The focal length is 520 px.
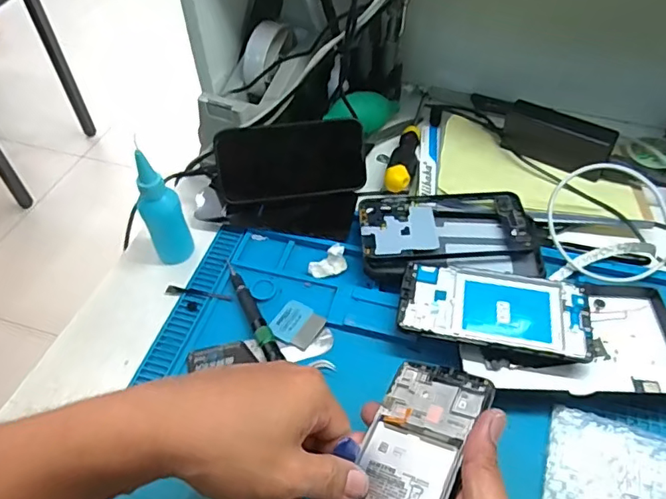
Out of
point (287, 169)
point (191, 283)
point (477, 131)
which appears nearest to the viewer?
point (191, 283)

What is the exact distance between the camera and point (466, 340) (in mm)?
419

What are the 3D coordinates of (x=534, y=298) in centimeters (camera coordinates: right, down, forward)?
(17.4, 4.2, 44.5)

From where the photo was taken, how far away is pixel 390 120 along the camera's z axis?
2.105 feet

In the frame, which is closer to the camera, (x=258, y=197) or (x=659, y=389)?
(x=659, y=389)

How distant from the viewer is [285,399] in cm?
29.4

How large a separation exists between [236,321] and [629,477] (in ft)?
1.079

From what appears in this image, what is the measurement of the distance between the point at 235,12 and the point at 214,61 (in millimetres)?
66

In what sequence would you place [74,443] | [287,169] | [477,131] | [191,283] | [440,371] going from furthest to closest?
[477,131] > [287,169] > [191,283] > [440,371] > [74,443]

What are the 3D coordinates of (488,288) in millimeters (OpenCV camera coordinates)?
(136, 34, 453)

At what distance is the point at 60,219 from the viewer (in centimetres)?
163.3

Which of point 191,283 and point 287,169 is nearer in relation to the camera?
point 191,283

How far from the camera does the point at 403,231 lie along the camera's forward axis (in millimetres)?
499

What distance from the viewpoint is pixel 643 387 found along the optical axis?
406mm

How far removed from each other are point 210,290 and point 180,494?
0.178 meters

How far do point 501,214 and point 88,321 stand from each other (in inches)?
15.57

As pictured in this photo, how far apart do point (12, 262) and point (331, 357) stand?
143.9 centimetres

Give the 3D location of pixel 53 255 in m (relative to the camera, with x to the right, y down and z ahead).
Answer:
(-0.832, 0.019, 1.603)

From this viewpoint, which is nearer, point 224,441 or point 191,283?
point 224,441

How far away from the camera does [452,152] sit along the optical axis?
0.595 metres

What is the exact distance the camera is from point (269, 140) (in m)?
0.540

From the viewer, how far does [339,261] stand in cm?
50.3

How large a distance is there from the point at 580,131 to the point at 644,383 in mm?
280
